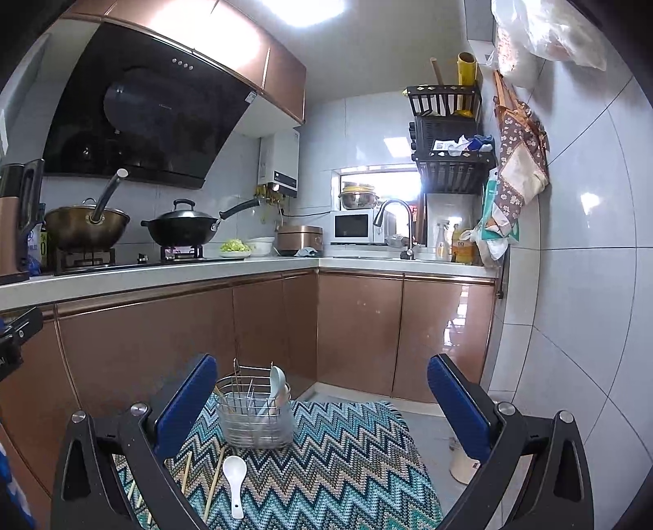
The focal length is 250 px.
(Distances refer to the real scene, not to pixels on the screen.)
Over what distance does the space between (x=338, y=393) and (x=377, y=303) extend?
1.905 ft

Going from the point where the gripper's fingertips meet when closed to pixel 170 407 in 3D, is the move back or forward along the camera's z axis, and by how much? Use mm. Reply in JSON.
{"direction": "back", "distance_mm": 60}

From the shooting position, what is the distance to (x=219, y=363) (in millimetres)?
743

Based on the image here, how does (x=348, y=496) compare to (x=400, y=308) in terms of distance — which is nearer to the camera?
(x=348, y=496)

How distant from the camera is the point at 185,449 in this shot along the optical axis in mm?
364

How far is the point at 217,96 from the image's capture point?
79.5 centimetres

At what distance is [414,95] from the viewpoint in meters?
0.95

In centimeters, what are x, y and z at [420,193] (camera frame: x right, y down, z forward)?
(65.8, -60.8, 152.7)

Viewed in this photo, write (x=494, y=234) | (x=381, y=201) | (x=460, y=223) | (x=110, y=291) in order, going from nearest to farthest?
1. (x=110, y=291)
2. (x=494, y=234)
3. (x=460, y=223)
4. (x=381, y=201)

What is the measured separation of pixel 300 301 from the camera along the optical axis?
119.6 cm

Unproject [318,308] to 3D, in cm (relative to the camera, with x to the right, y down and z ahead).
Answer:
(-2.3, 13.3, 134.7)

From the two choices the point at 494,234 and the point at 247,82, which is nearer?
the point at 494,234

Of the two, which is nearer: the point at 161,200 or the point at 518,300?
the point at 518,300

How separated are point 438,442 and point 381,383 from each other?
455 millimetres

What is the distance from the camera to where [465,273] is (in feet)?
3.27

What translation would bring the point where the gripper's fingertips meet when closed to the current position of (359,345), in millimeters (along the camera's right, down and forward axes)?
(188, 284, 1137)

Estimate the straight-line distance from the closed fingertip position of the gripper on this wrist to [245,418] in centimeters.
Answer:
36.8

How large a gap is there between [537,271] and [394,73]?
62.59 inches

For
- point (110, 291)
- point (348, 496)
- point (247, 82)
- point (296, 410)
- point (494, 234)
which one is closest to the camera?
point (348, 496)

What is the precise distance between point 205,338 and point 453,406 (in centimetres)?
74.1

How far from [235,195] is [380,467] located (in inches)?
62.02

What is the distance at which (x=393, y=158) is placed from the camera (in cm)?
161.0

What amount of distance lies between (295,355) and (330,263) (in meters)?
0.49

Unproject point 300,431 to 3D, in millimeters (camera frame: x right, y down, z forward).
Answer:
(-48, 322, 476)

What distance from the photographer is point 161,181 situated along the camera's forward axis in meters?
0.95

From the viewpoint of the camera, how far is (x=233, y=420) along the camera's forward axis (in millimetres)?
394

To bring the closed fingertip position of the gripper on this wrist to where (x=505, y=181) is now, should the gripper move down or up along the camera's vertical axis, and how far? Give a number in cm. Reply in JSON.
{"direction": "up", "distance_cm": 39.6}
